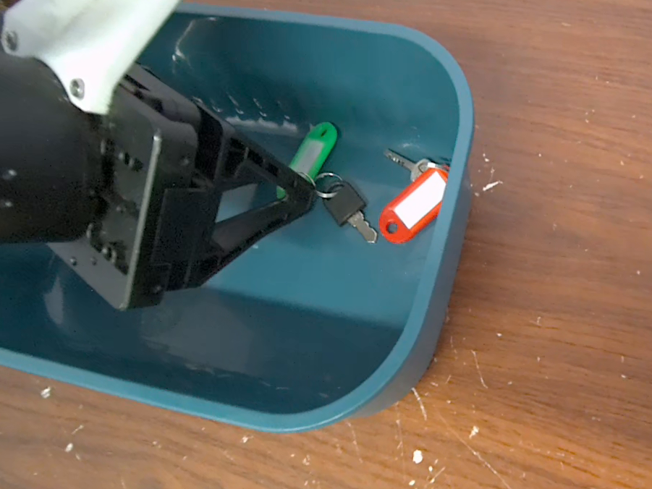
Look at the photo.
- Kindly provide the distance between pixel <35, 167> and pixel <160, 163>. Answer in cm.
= 3.4
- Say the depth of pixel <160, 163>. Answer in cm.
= 19.1
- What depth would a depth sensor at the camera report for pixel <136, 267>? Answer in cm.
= 20.0
